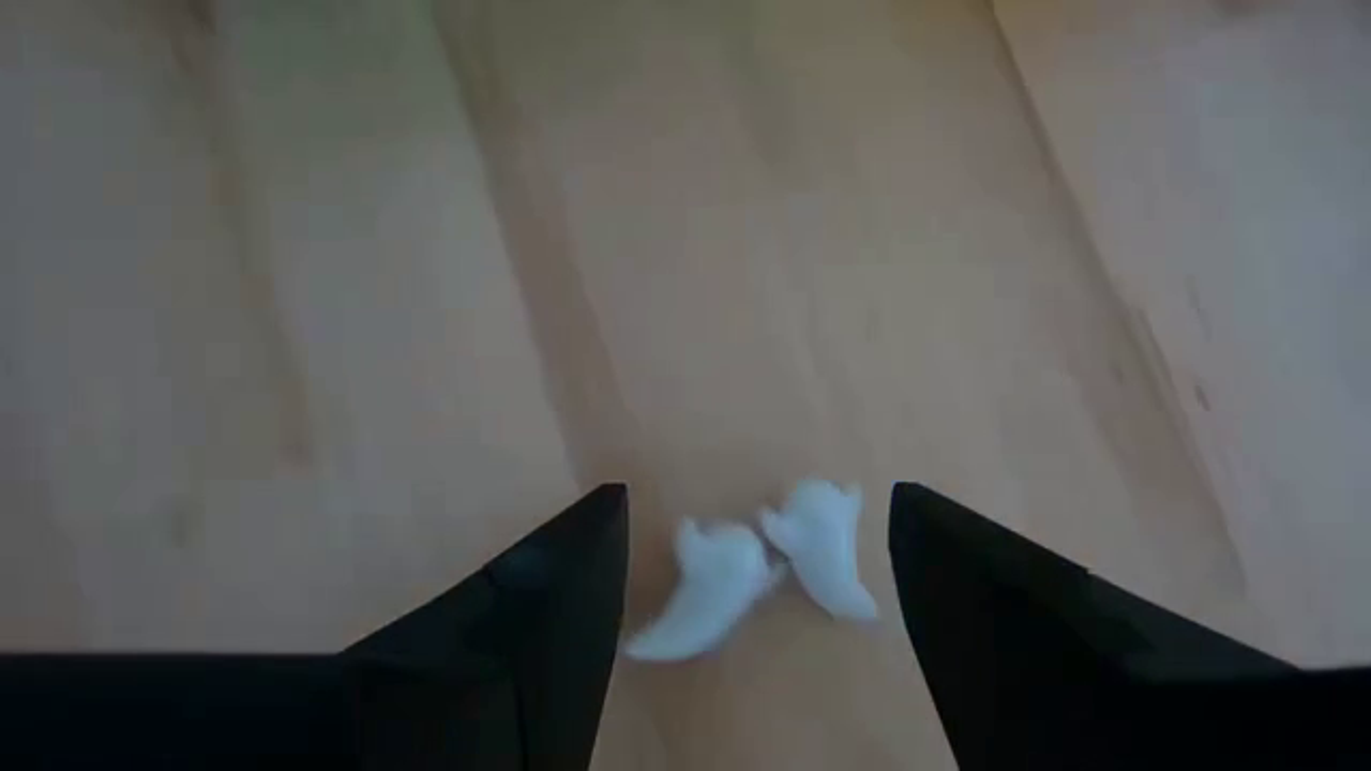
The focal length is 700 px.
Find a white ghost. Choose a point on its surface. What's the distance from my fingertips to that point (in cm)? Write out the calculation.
Where the fingertips would meet: at (756, 506), depth: about 10.9 cm
White ghost: at (810, 532), depth: about 14.2 cm
Forward = object depth - fingertip depth = 14.2 - 10.9 = 3.3 cm
Right of the fingertips: about 1.4 cm
Down from the fingertips: about 1.1 cm
Straight-line distance = sqrt(forward^2 + right^2 + down^2) = sqrt(3.3^2 + 1.4^2 + 1.1^2) = 3.7 cm
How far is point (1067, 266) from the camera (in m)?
0.171
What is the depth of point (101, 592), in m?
0.124
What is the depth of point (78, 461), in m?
0.127
